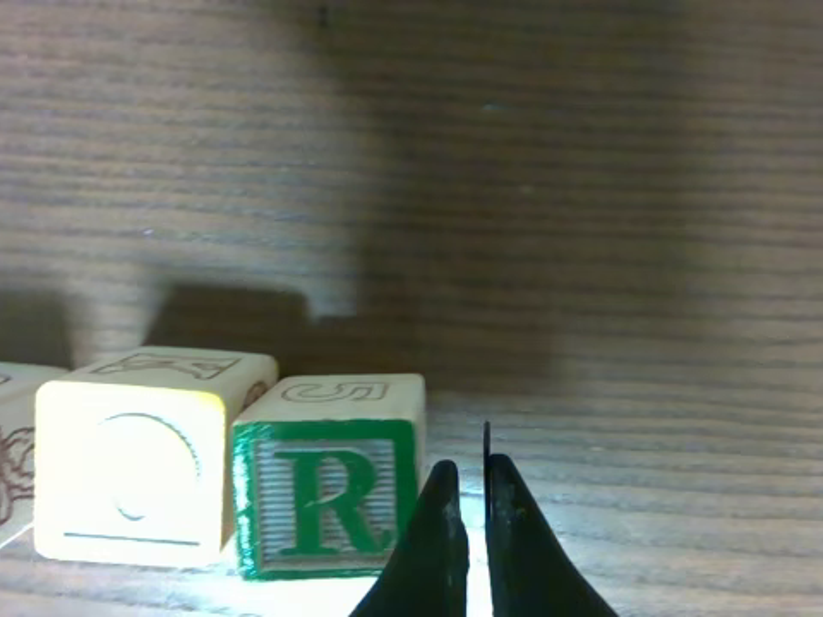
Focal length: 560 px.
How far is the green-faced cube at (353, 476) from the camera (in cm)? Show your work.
Actual size ≈ 2.9 cm
Edges: (235, 478), (419, 475)
Size in the image = √((419 − 235)² + (478 − 475)²) = 184 px
Distance = focal length × actual size ÷ size in the image = 560 × 2.9 ÷ 184 = 8.8 cm
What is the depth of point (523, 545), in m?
0.065
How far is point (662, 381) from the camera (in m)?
0.121
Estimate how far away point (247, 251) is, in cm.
11.5
